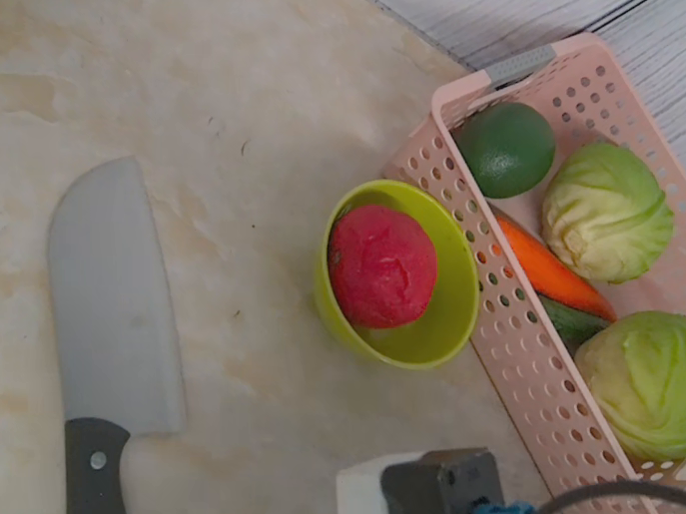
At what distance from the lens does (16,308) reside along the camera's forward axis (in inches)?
13.63

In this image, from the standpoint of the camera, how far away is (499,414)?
47.6 centimetres

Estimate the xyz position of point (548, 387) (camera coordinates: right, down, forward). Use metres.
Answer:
(0.126, 0.073, 0.436)

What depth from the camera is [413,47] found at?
1.780 feet

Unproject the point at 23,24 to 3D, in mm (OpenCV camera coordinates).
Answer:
(-196, -133, 388)

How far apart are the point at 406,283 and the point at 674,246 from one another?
275 mm

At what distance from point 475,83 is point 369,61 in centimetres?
10.2

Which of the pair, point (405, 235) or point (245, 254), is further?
point (245, 254)

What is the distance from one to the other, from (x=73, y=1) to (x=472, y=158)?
291mm

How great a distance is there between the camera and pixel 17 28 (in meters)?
0.39

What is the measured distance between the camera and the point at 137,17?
427 millimetres

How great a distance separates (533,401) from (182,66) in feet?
1.00

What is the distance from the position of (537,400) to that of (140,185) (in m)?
0.28

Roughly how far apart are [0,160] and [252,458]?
210 millimetres

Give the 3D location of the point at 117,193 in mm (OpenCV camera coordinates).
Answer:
(-133, -36, 386)

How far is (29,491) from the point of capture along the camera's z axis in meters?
0.33

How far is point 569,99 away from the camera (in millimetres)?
561

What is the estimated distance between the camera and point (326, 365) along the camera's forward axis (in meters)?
0.42

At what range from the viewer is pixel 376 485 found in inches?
8.48
